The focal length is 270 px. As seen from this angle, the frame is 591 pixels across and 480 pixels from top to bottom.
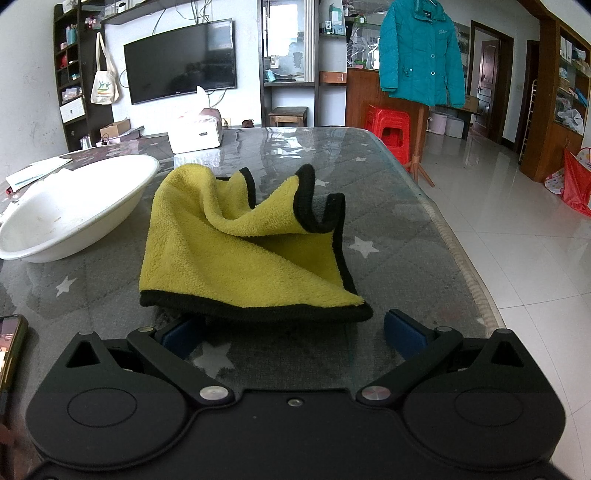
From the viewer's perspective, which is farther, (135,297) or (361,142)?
(361,142)

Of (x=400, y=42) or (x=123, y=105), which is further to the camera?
(x=123, y=105)

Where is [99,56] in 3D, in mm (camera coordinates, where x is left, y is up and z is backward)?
(1917, 1841, -1693)

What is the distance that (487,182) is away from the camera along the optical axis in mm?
2237

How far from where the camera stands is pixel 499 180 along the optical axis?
2.315 meters

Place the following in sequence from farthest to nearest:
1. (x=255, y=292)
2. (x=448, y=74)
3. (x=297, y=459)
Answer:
1. (x=448, y=74)
2. (x=255, y=292)
3. (x=297, y=459)

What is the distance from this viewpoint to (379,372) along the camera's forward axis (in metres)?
0.133

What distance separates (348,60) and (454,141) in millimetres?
2400

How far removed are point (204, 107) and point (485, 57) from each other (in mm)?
5582

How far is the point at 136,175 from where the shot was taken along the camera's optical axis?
0.296m

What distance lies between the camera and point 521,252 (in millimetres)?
1352

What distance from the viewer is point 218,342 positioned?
0.150m

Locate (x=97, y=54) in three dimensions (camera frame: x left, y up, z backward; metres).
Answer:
(1.929, 1.850, -1.653)

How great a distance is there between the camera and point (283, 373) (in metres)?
0.134

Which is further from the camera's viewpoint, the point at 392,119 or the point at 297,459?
the point at 392,119

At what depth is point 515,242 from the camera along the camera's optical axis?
1444 millimetres

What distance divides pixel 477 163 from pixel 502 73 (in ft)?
8.320

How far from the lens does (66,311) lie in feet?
0.517

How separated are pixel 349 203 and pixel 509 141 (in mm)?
5136

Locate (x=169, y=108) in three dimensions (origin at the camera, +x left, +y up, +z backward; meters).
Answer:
(1.198, 1.297, -2.200)

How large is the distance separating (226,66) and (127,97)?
1.088 meters

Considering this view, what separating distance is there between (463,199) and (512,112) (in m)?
3.437

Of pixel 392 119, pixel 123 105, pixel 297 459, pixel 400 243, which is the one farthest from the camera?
pixel 123 105
